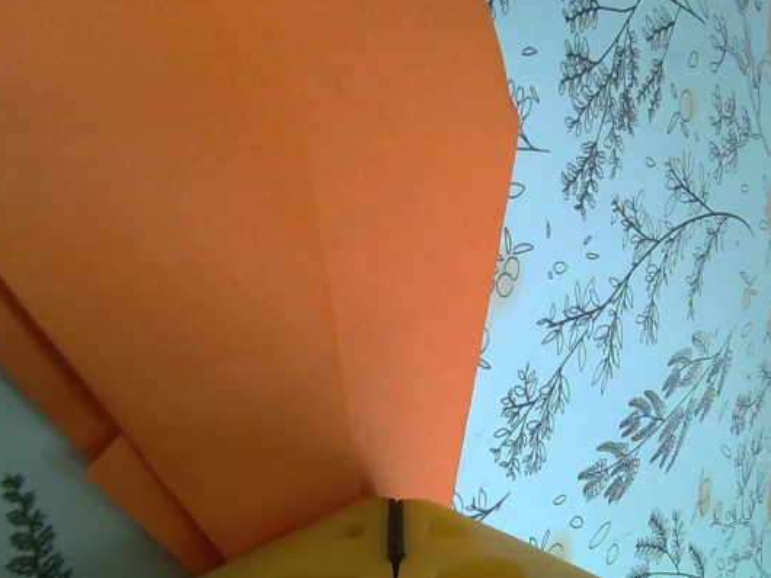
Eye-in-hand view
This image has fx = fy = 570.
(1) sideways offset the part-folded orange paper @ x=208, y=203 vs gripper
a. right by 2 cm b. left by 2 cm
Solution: b.
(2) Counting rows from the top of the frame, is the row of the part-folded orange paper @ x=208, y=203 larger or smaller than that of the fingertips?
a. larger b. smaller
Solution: b.
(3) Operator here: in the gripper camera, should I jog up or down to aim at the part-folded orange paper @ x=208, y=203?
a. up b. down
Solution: a.
